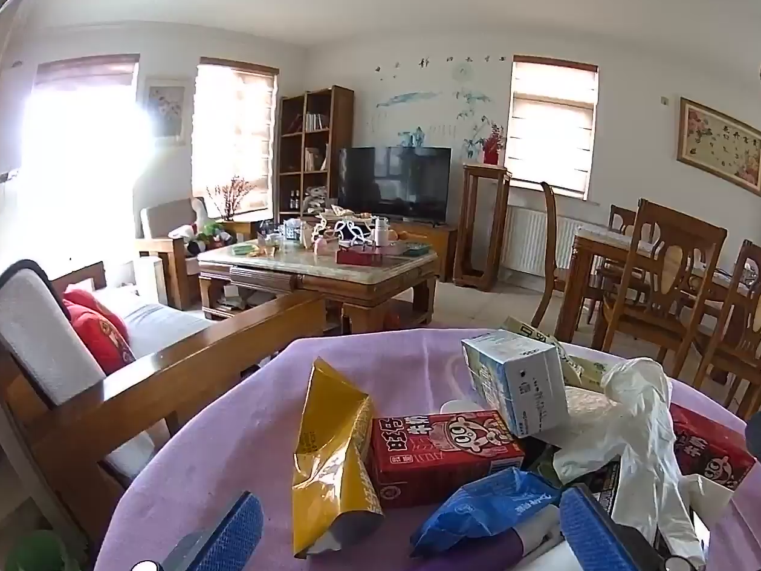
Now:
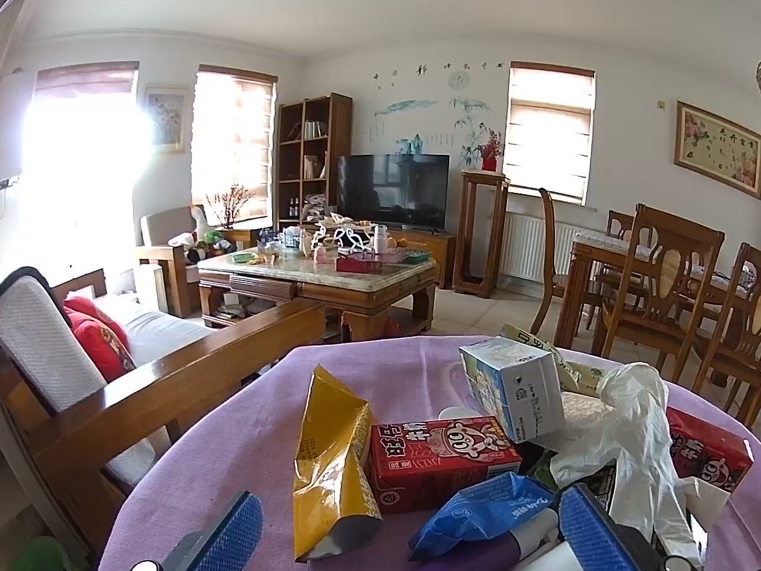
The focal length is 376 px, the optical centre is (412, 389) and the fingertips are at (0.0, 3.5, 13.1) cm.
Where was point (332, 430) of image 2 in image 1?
[332, 423]
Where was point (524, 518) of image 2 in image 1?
[527, 514]
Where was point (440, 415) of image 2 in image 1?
[442, 409]
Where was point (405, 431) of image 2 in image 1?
[406, 425]
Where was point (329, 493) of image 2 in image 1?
[329, 487]
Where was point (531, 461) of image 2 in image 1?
[534, 456]
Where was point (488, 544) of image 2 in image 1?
[491, 540]
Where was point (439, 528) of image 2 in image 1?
[442, 524]
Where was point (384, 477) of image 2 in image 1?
[385, 471]
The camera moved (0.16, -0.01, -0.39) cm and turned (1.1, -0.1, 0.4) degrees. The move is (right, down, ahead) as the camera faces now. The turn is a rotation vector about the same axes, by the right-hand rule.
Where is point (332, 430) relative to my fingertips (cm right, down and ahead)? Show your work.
Match in image 1: (332, 423)
Lens distortion: small
Without the rotation = (332, 423) rotated by (-1.1, 0.1, -0.4) degrees = (333, 431)
Disparity in x = 333 − 332 = 1 px, too small to triangulate
Depth ≈ 23.7 cm
Right of the camera ≈ -5.2 cm
Down from the camera ≈ 2.6 cm
From the fingertips = (right, down, depth) − fingertips = (-5.2, 2.6, 23.7) − (0.0, 3.5, 13.1) = (-5.2, -0.9, 10.6) cm
Is that point where the fingertips would close? no
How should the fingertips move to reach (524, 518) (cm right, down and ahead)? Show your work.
Match in image 1: (527, 514)
Lens distortion: small
Without the rotation = (527, 514) rotated by (-1.1, 0.1, -0.4) degrees = (529, 521)
Disparity in x = 529 − 524 = 5 px, too small to triangulate
Depth ≈ 19.0 cm
Right of the camera ≈ 6.1 cm
Down from the camera ≈ 7.1 cm
From the fingertips = (right, down, depth) − fingertips = (6.1, 7.1, 19.0) − (0.0, 3.5, 13.1) = (6.1, 3.6, 5.9) cm
Is that point where the fingertips would close? no
